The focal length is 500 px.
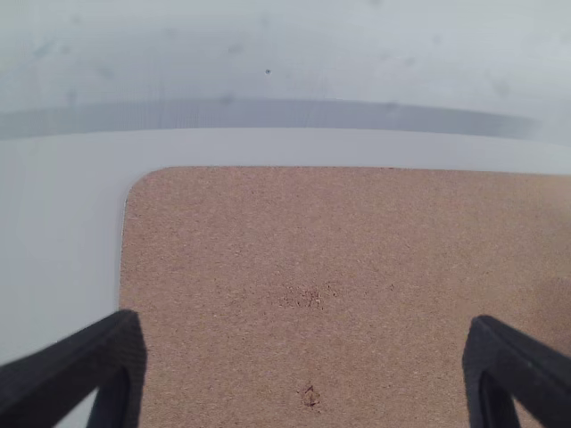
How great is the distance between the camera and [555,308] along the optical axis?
363 millimetres

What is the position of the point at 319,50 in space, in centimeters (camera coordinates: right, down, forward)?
(1.8, -24.8, 67.3)

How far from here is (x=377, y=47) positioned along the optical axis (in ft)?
2.23

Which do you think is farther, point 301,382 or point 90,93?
point 90,93

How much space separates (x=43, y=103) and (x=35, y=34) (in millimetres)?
137

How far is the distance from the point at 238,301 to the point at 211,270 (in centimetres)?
3.0

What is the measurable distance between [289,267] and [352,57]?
451 mm

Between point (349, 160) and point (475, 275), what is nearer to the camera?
point (475, 275)

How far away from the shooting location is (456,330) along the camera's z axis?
336mm

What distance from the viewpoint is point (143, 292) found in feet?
1.02

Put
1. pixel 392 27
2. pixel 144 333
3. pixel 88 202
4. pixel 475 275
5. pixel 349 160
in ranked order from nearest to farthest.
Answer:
pixel 144 333 < pixel 88 202 < pixel 475 275 < pixel 349 160 < pixel 392 27

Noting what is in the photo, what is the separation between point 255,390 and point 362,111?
0.59 meters

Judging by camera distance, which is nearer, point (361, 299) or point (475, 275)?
point (361, 299)

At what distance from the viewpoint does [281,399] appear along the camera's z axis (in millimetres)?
286

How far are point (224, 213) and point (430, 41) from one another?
1.579 ft

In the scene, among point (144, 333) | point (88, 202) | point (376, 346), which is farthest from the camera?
point (88, 202)

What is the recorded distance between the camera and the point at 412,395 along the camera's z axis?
301 mm

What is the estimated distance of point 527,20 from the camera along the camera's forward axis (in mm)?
645

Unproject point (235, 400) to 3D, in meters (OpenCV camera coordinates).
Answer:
(-0.044, 0.108, 0.280)

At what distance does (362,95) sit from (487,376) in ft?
2.33

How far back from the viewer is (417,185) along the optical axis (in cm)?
41.1

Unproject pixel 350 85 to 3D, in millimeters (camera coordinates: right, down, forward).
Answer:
(66, -213, 736)

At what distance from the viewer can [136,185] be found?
0.36m
